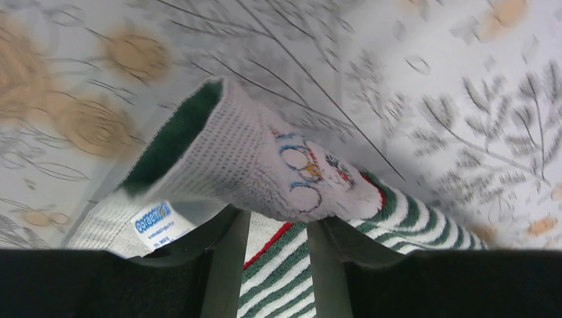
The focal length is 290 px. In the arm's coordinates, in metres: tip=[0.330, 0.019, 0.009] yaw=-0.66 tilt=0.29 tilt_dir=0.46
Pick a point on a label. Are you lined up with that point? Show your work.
Label: at (160, 225)
Spot straight below the gripper: (276, 191)
Error right in the image ≈ -0.059 m
Error up in the image ≈ -0.005 m
Image right, in the arm's axes = (cos(yaw), sin(yaw)) = (cos(-0.66), sin(-0.66)) = (0.790, -0.613)
Image up, in the arm's axes = (-sin(yaw), cos(yaw)) = (0.613, 0.790)
Move = error right * image right + error up * image up = -0.059 * (0.790, -0.613) + (-0.005) * (0.613, 0.790) = (-0.050, 0.032) m
New position = tip + move = (0.330, 0.019) + (-0.050, 0.032) = (0.280, 0.051) m
Length of the move = sqrt((-0.050)^2 + 0.032^2) = 0.059 m
Lined up (within 0.02 m)? 0.059 >= 0.02, so no
